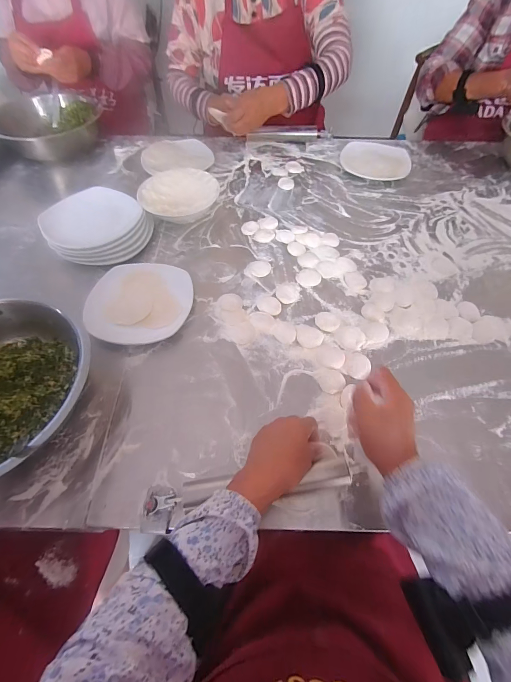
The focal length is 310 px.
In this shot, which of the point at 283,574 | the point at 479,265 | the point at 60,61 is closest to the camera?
the point at 283,574

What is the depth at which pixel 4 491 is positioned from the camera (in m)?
0.40

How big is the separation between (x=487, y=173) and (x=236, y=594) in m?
1.06

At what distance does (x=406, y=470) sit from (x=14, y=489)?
0.47 m

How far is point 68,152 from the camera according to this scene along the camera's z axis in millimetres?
843

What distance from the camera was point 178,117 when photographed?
1.29 m

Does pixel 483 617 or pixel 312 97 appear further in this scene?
pixel 312 97

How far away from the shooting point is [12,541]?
45.5 cm

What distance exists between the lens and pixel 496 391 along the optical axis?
48.1 centimetres

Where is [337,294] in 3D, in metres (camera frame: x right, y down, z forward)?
(0.152, -0.086, 0.581)

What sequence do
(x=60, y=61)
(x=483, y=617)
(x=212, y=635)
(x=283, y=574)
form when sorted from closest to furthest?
(x=483, y=617), (x=212, y=635), (x=283, y=574), (x=60, y=61)

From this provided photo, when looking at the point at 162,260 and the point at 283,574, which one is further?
the point at 162,260

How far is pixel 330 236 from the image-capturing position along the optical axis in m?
0.66

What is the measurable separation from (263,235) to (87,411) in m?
0.47

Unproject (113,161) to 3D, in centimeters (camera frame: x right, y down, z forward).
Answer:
(-37.7, -47.7, 83.1)

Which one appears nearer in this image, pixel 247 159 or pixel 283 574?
pixel 283 574

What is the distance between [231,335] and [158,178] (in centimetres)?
43.8

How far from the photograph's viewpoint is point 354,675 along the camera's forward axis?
0.29 meters

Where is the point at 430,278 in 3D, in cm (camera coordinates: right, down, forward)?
(34.0, -12.1, 60.7)

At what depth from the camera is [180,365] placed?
0.50 metres

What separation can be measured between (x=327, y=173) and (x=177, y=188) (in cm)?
38.3

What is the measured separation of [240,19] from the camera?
0.80 metres

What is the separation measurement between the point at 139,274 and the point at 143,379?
8.40 inches
